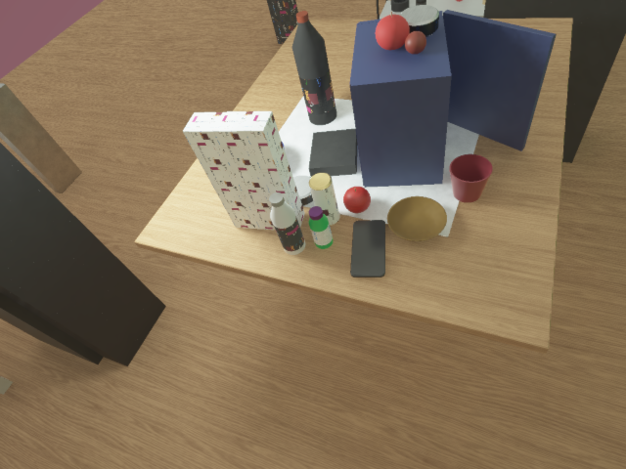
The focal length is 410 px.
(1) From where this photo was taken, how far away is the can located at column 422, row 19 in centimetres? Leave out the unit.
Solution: 85.2
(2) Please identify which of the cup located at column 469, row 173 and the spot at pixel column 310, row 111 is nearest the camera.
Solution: cup located at column 469, row 173
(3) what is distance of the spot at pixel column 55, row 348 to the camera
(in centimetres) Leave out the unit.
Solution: 205.5
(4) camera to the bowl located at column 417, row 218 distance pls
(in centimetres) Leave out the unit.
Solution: 94.7
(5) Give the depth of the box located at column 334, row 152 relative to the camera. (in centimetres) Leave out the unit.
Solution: 109.3
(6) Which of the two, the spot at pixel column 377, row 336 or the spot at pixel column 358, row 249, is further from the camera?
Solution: spot at pixel column 377, row 336
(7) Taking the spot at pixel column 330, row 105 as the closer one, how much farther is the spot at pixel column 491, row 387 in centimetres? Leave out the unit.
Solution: 37.2
